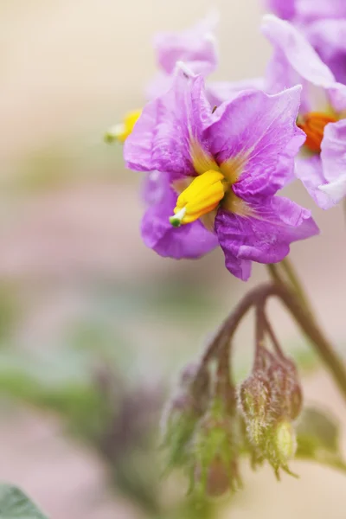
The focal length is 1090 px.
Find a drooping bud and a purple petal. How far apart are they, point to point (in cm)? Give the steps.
Drooping bud: pixel (272, 411), depth ~ 14.5 cm
Purple petal: pixel (258, 139), depth ~ 13.2 cm
Offset across the image ~ 3.5 cm
Depth offset = 14.5 - 13.2 = 1.3 cm
Distance = sqrt(offset across the image**2 + depth offset**2) = sqrt(3.5**2 + 1.3**2) = 3.7 cm
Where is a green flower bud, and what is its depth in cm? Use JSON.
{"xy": [184, 413], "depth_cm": 15.7}
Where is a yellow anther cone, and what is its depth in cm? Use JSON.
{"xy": [199, 198], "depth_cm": 13.3}
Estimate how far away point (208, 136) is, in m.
0.135
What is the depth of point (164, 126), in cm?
13.7
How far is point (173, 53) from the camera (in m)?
0.156
